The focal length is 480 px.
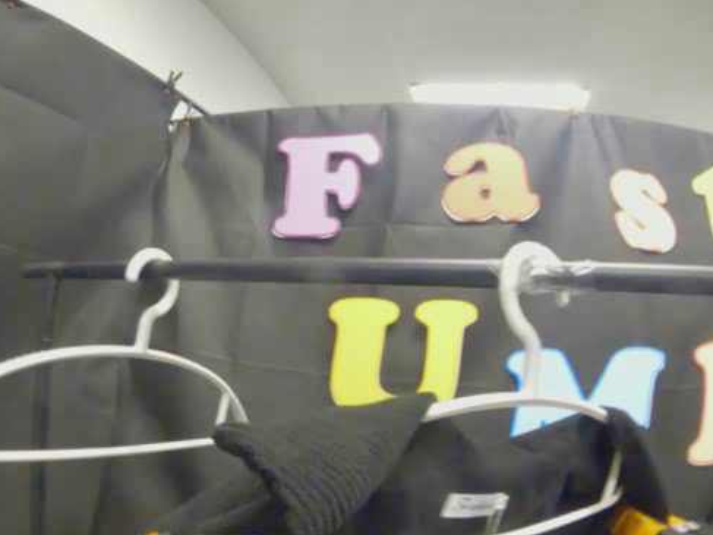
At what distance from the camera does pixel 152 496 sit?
35.56 inches

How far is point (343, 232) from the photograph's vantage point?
1.17m

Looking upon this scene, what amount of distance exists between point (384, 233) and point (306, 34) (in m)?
1.93

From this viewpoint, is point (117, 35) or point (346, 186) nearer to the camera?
point (346, 186)

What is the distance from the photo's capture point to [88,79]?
1017mm

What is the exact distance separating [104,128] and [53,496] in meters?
1.08

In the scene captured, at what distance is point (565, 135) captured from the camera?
1.12 m

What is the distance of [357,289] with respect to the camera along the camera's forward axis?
43.00 inches

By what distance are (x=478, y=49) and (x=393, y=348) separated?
2.25 metres

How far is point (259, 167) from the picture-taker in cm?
124.1

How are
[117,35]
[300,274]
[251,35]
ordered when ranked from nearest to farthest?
[300,274] → [117,35] → [251,35]

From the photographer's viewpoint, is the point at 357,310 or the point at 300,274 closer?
the point at 300,274

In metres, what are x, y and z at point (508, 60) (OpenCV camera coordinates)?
(1.027, -1.351, 2.470)

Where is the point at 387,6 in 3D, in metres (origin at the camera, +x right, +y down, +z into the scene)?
(0.307, -1.550, 2.172)

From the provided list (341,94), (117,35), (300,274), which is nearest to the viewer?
(300,274)

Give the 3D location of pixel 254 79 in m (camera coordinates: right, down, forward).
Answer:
(-0.508, -1.237, 2.481)

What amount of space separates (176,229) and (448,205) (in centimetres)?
70.9

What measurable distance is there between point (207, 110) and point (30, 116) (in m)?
0.71

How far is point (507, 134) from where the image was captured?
120.4 cm

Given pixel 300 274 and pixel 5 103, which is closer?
pixel 300 274

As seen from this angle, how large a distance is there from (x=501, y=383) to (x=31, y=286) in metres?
1.05

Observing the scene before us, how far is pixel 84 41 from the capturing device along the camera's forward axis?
1.01 meters

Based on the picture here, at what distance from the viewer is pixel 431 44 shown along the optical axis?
244.9cm
